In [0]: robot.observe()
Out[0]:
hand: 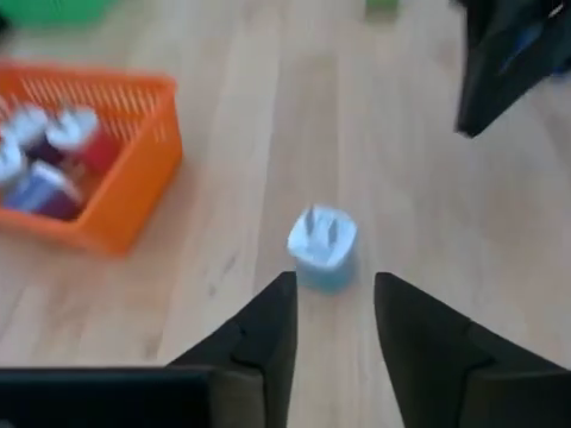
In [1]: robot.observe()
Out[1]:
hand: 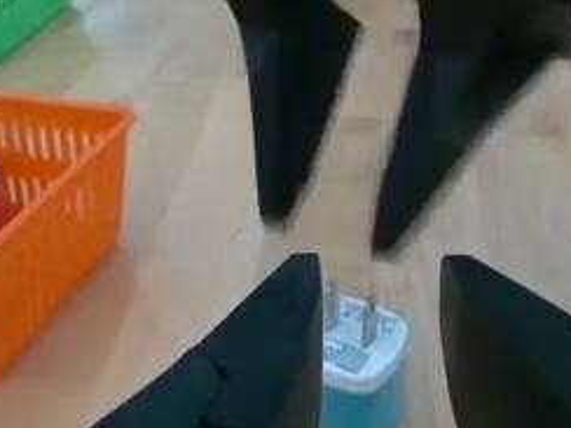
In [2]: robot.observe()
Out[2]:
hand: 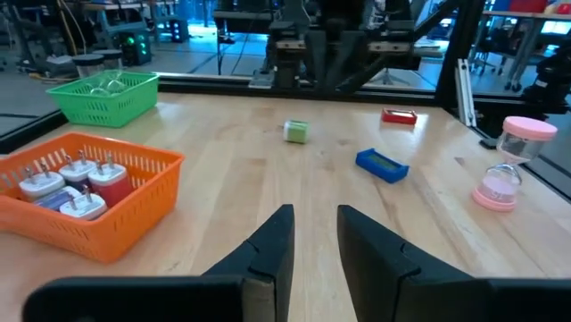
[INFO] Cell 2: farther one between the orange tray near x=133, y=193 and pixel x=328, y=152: pixel x=328, y=152
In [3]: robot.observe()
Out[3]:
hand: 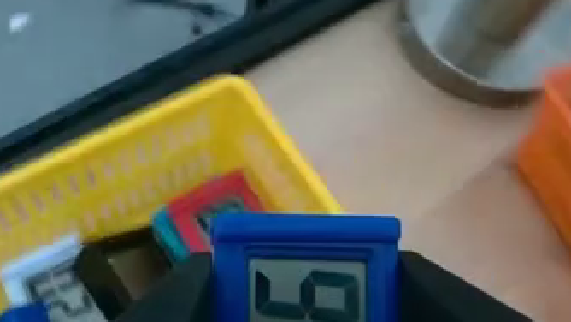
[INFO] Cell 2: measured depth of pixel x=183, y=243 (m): 0.26
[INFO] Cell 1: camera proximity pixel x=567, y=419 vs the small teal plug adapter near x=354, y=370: pixel x=567, y=419
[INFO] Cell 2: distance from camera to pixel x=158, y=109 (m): 0.55
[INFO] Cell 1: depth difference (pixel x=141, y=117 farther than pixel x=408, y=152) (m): 0.23
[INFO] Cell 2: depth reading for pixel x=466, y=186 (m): 0.37
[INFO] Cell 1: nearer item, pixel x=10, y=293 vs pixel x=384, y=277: pixel x=10, y=293
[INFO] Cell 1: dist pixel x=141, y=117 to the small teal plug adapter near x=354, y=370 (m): 0.24
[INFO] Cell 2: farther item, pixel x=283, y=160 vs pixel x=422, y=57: pixel x=422, y=57
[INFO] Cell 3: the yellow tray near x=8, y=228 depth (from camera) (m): 0.19
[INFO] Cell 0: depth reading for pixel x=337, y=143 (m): 0.26
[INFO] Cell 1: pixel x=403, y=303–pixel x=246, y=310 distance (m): 0.20
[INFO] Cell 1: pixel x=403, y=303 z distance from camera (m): 0.28
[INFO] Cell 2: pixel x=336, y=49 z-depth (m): 0.35
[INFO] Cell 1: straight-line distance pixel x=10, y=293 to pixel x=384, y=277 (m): 0.13
